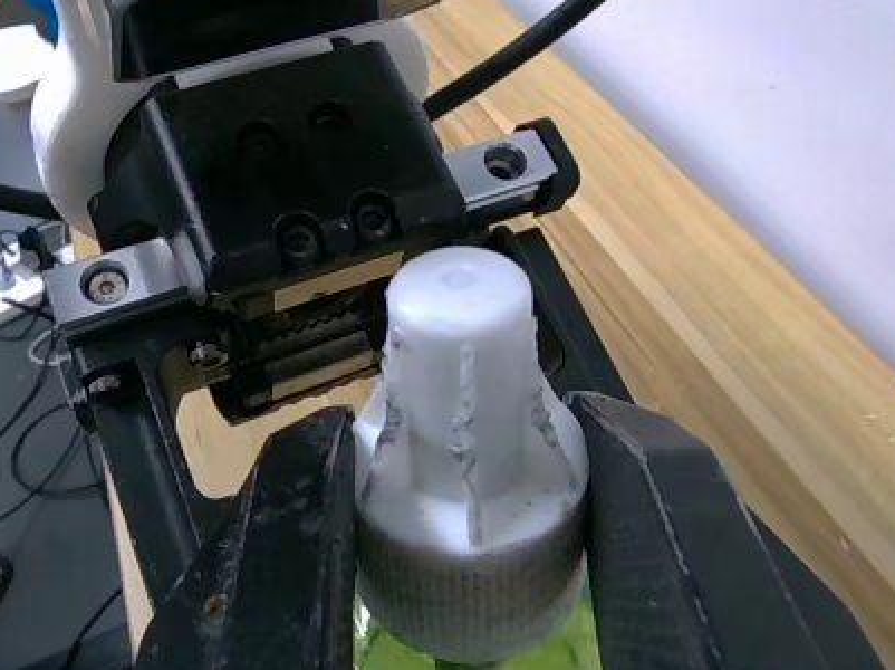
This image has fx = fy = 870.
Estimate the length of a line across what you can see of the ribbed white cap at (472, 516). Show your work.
Physical size ≈ 4.4 cm
Edge pixels: (465, 246), (477, 663)
Apparent size = √((477 - 465)² + (663 - 246)²) = 417 px
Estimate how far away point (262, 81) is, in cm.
11.9
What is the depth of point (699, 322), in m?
0.369
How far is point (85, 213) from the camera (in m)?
0.144
